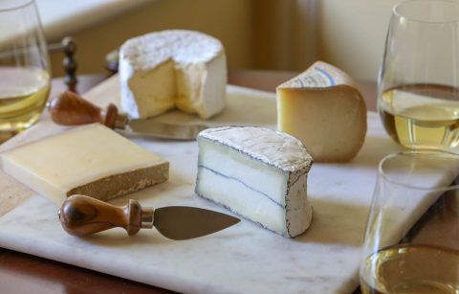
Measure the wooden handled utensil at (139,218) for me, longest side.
13.2 centimeters
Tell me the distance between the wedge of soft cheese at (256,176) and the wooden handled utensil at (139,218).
9.4 centimeters
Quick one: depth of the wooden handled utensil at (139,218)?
91.1 centimeters
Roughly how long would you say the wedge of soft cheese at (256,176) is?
10.5 centimeters
